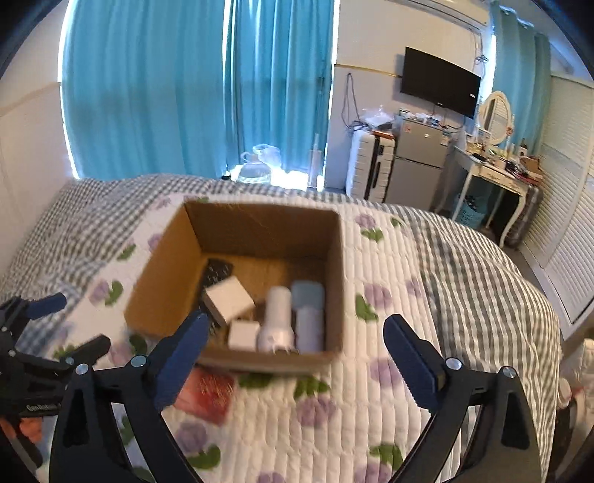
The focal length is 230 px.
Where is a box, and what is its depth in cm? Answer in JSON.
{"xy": [271, 243], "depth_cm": 33.8}
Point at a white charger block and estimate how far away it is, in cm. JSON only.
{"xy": [227, 301], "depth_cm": 27.2}
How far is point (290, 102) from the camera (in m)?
1.699
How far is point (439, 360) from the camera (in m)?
0.066
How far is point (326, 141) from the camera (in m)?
1.866
